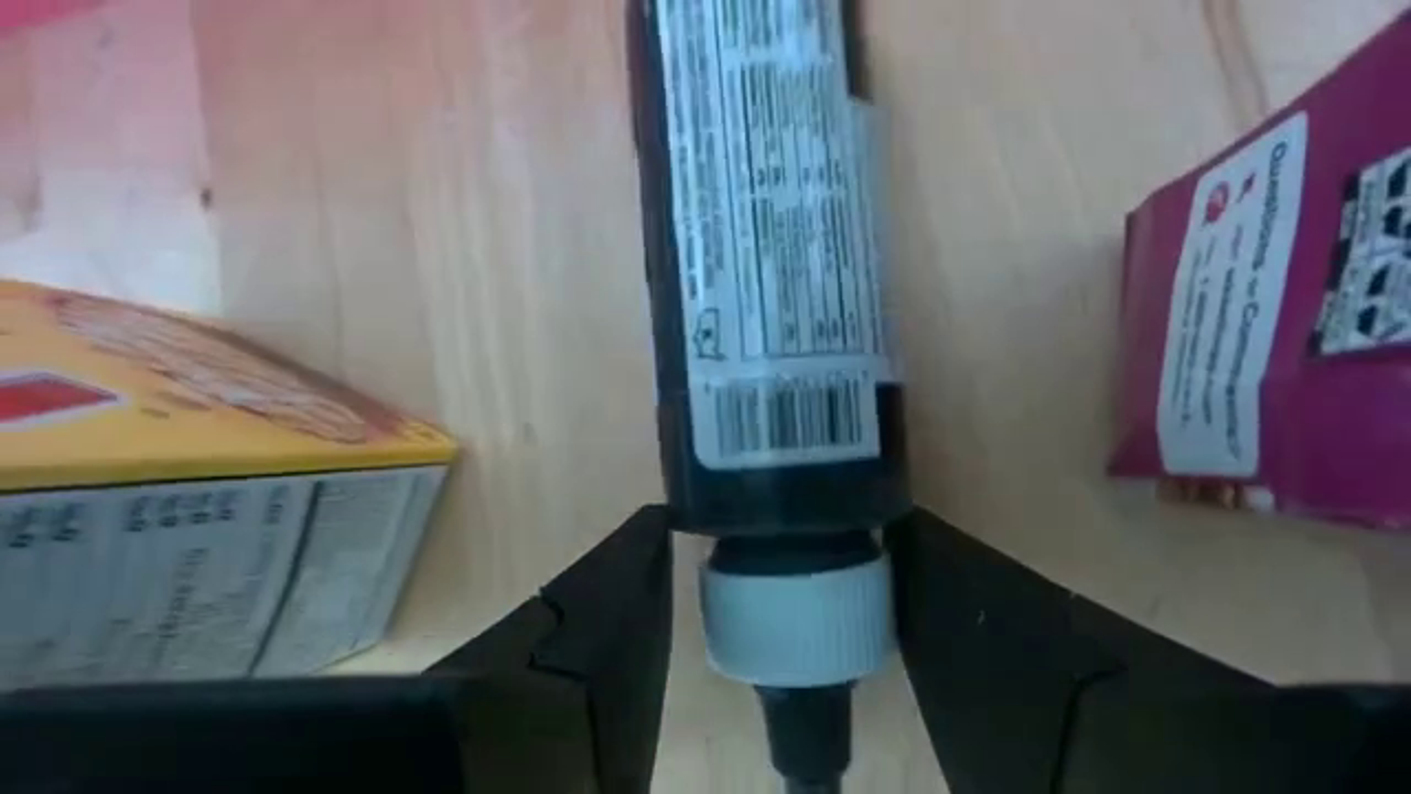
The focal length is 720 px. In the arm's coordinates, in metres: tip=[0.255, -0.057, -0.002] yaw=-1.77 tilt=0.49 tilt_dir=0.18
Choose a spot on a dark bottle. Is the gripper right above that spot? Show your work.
Dark bottle: pixel (770, 265)
Going straight down, the gripper lands at: (777, 528)
Error right in the image ≈ 0.002 m
Error up in the image ≈ 0.033 m
Image right, in the arm's axes = (cos(yaw), sin(yaw)) = (cos(-1.77), sin(-1.77)) = (-0.198, -0.980)
Image up, in the arm's axes = (-sin(yaw), cos(yaw)) = (0.980, -0.198)
Move = error right × image right + error up × image up = 0.002 × (-0.198, -0.980) + 0.033 × (0.980, -0.198) = (0.032, -0.008) m
New position = tip + move = (0.255, -0.057) + (0.032, -0.008) = (0.287, -0.065) m
Distance to move = √(0.032² + (-0.008)²) = 0.033 m
Lined up (within 0.02 m)? 0.033 ≥ 0.02, so no
